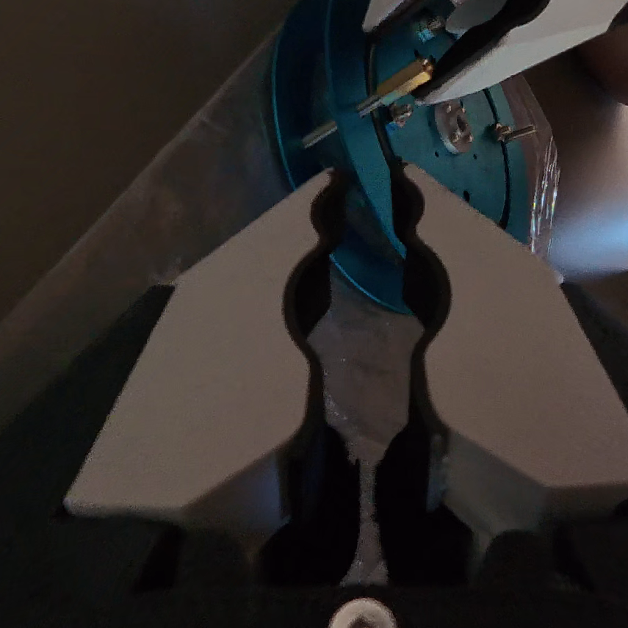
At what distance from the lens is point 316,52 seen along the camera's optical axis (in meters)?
0.172

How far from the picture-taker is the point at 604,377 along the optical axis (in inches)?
3.03

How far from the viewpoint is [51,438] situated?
0.255ft

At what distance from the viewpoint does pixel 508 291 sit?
9.1 centimetres

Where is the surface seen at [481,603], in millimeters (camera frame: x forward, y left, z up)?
(55, -16, -25)

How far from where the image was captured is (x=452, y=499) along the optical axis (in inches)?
3.00

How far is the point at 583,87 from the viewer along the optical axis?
40.3cm

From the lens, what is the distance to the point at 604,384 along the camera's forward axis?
7.6 cm

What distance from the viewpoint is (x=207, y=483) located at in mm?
71

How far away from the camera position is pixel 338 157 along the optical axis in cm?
16.1
